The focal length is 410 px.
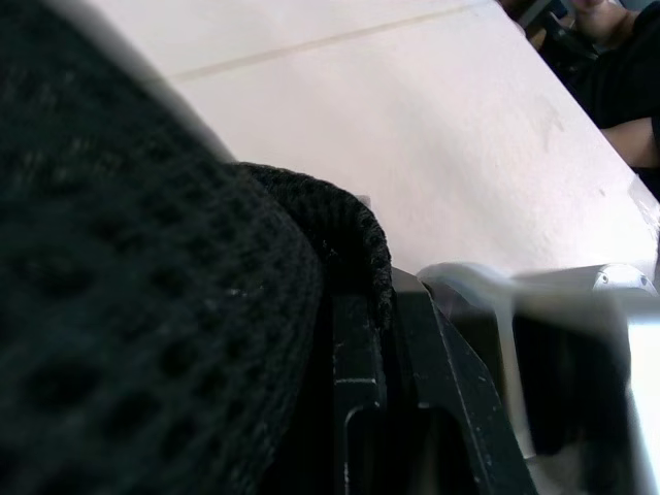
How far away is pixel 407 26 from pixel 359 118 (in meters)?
0.17

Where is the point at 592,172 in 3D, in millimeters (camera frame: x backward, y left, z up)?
(-503, -327, 97)

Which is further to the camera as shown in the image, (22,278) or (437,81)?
(437,81)

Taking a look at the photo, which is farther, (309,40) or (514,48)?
(514,48)

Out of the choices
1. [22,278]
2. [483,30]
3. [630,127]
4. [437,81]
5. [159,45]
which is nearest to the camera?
[22,278]

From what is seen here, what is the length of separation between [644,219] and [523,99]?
0.24m

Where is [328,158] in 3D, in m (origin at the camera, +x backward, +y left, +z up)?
(-0.265, 0.001, 0.060)

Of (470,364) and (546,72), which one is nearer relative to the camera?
(470,364)

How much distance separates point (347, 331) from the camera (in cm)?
6.2

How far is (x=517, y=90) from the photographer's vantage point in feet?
1.57

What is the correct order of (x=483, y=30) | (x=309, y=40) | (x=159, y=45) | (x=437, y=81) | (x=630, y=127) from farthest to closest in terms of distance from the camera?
1. (x=630, y=127)
2. (x=483, y=30)
3. (x=437, y=81)
4. (x=309, y=40)
5. (x=159, y=45)

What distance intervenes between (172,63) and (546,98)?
1.566ft

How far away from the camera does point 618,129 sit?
2.792 feet

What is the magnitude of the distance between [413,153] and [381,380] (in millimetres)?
281

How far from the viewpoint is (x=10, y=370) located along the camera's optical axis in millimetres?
39

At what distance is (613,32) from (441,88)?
829 millimetres

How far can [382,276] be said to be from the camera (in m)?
0.07

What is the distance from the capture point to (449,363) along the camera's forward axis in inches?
2.37

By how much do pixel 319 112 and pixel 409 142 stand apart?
8.1cm

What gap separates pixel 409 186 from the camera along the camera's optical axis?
297 millimetres

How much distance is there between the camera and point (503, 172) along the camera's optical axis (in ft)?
1.24

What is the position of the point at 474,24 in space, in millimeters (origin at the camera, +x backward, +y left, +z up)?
(-498, -179, 280)

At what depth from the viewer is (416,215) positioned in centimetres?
28.7
